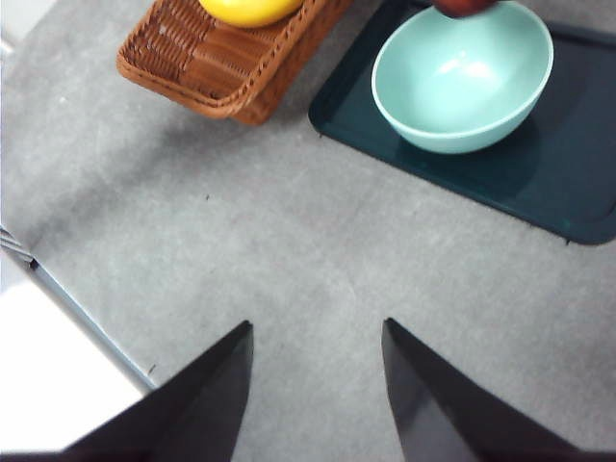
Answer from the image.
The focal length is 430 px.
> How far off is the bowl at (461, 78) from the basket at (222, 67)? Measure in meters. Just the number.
0.248
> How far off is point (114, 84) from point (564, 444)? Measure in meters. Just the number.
0.591
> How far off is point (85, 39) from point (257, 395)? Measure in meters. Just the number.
0.550
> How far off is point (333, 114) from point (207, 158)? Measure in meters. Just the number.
0.134
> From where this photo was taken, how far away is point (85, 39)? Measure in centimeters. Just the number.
60.2
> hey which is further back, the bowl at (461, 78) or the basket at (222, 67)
basket
